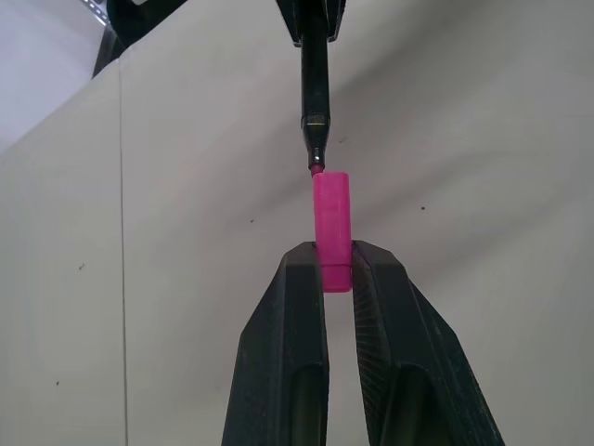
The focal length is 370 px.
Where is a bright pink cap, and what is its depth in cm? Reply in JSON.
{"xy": [330, 185], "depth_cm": 10.2}
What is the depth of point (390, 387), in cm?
6.1
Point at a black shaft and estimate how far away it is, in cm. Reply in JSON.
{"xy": [314, 50], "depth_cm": 12.7}
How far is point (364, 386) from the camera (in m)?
0.078
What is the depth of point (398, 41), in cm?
25.2
